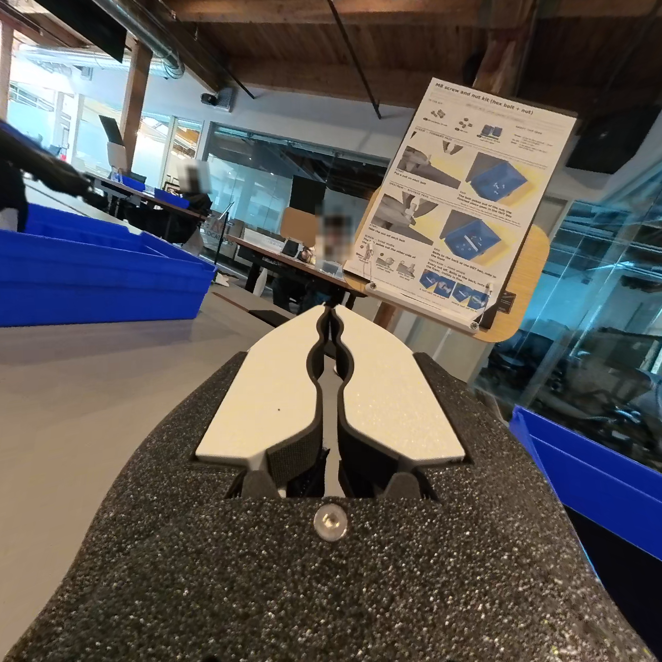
Measured from the camera, the instruction sheet located at column 461, row 200 is 0.532 m away.
As the crow flies, the spot at pixel column 390, row 419 to the instruction sheet located at column 461, row 200 is 0.584 m.
From the camera's viewpoint, the farther of the spot at pixel column 597, row 424 and the spot at pixel column 13, row 10 is the spot at pixel column 13, row 10.
The camera is separated from the spot at pixel column 494, row 344 by 3.566 m.
Weighing the spot at pixel column 509, row 446 against the spot at pixel column 510, row 247 for camera distance, the nearer is the spot at pixel column 509, row 446.
